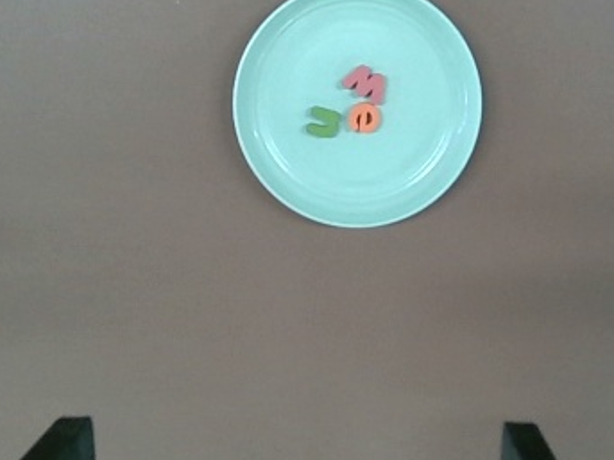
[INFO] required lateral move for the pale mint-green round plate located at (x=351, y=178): Right
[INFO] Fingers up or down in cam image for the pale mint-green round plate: Up
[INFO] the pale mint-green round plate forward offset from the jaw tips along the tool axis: 43 cm
